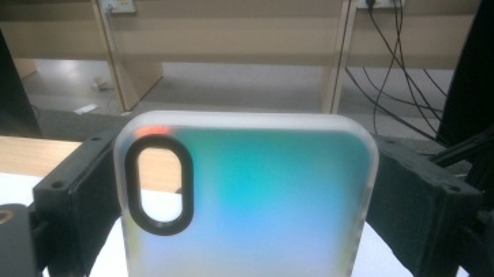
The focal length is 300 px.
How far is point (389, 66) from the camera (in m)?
1.35
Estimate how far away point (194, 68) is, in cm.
230.7
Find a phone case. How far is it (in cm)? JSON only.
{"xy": [279, 169], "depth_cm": 7.1}
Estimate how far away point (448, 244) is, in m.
0.07
